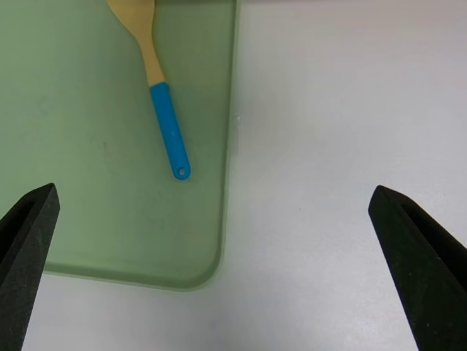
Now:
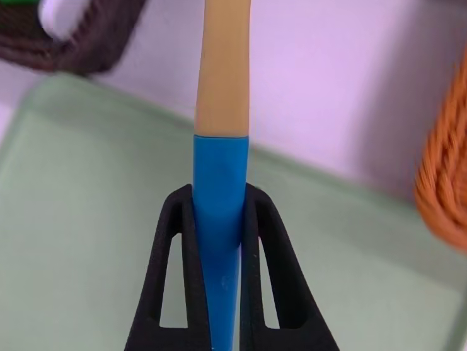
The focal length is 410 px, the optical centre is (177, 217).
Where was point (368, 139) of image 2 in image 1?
out of view
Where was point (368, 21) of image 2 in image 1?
out of view
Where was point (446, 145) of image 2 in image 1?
out of view
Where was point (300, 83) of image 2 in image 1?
out of view
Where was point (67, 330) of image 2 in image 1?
out of view
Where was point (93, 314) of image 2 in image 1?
out of view
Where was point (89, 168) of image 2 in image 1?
out of view
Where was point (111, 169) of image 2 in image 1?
out of view
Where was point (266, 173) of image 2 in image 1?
out of view
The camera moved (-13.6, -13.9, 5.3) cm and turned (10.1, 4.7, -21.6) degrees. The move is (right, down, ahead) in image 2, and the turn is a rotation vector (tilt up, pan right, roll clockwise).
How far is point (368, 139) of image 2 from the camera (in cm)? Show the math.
Same point in image 1: out of view, so can't triangulate
Depth ≈ 31.5 cm
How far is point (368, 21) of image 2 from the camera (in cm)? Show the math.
Same point in image 1: out of view, so can't triangulate
Depth ≈ 33.0 cm
